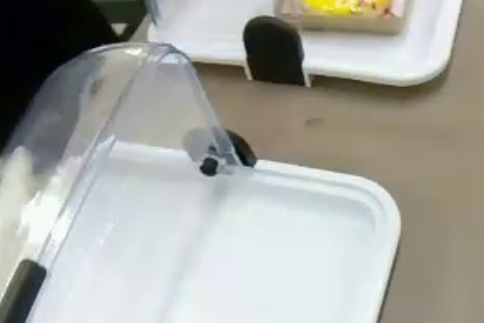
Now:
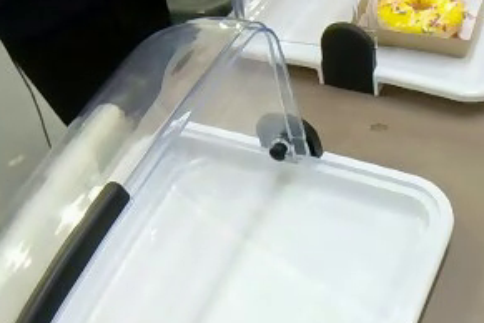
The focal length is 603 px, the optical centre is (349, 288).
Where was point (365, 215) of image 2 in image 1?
[307, 223]
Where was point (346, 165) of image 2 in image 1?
[282, 172]
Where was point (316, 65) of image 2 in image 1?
[242, 62]
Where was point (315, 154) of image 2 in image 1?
[248, 163]
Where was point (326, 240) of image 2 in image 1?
[270, 254]
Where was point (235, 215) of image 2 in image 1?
[173, 237]
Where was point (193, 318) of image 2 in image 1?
out of view
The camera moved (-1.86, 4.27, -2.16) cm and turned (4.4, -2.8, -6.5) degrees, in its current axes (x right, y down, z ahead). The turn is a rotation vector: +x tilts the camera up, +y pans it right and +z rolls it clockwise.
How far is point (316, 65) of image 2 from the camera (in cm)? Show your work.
Match in image 1: (242, 62)
Lens distortion: too large to triangulate
Estimated depth ≈ 57.2 cm
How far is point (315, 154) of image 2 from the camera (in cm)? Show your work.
Match in image 1: (248, 163)
Lens distortion: small
Without the rotation = (248, 163) rotated by (-4.4, 2.8, 6.5) degrees = (291, 202)
Parallax in y = 202 - 154 = 48 px
Pixels from centre = 202 - 288 = -86 px
Depth = (focal length · move down - pixels from centre · move ahead) / parallax = (603 · 4.27 - (-86) · (-2.16)) / 48 = (2574.81 - 185.76) / 48 = 2389.05 / 48 = 49.8 cm
